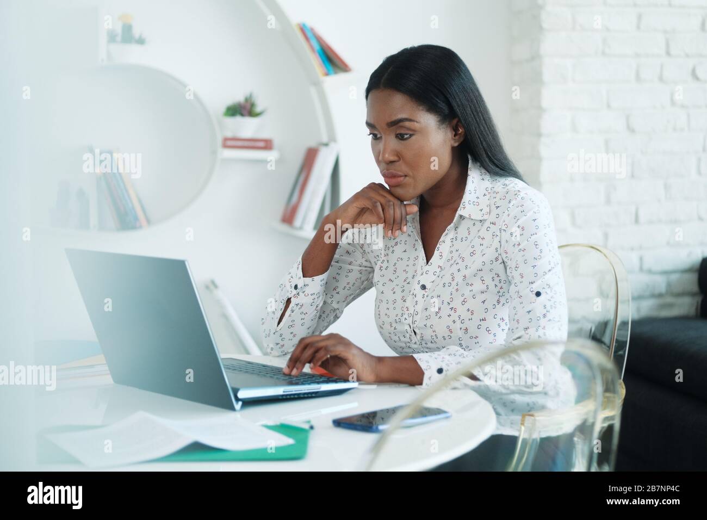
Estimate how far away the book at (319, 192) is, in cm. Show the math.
Edge pixels: (333, 142), (302, 230)
Real size across the line of sight ~ 31.8 cm
Size in pixels = sqrt((333 - 302)**2 + (230 - 142)**2) = 93 px
Focal length ~ 750 px
Distance from the camera = focal length * real size / size in pixels = 750 * 31.8 / 93 = 256.5 cm
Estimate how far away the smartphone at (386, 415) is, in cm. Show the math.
Edge pixels: (339, 428), (444, 410)
Real size across the line of sight ~ 14.4 cm
Size in pixels = sqrt((444 - 339)**2 + (428 - 410)**2) = 107 px
Distance from the camera = focal length * real size / size in pixels = 750 * 14.4 / 107 = 100.9 cm
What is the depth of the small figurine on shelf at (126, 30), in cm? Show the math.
Edge pixels: (126, 13), (127, 43)
Real size across the line of sight ~ 9.7 cm
Size in pixels = sqrt((127 - 126)**2 + (43 - 13)**2) = 30 px
Distance from the camera = focal length * real size / size in pixels = 750 * 9.7 / 30 = 242.5 cm
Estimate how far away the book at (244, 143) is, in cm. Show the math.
Edge pixels: (221, 142), (273, 144)
Real size across the line of sight ~ 18.0 cm
Size in pixels = sqrt((273 - 221)**2 + (144 - 142)**2) = 52 px
Distance from the camera = focal length * real size / size in pixels = 750 * 18.0 / 52 = 259.6 cm
